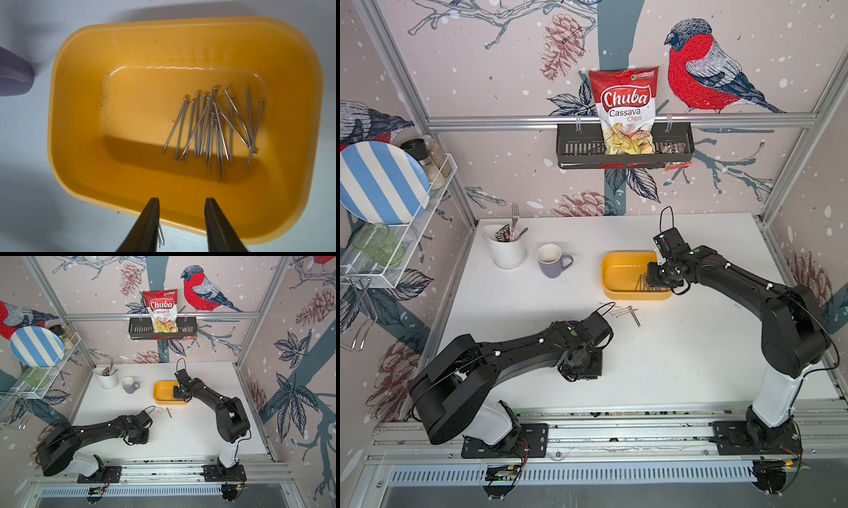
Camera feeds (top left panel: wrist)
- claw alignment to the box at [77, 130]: Left by 12.9 cm / up by 0.4 cm.
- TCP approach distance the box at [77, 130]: 8.8 cm.
